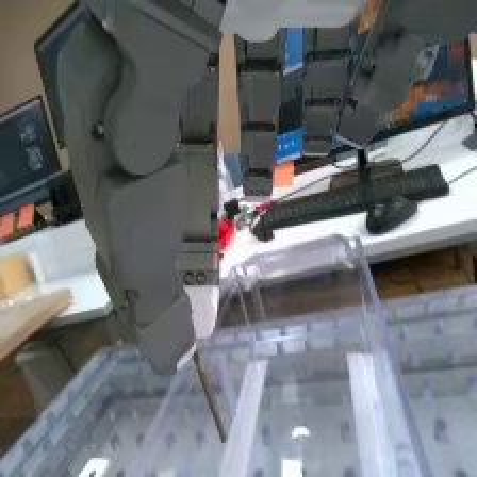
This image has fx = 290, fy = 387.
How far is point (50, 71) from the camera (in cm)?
115.7
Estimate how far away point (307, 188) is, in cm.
96.4
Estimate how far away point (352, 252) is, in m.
0.218
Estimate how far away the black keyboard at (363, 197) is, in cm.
62.2
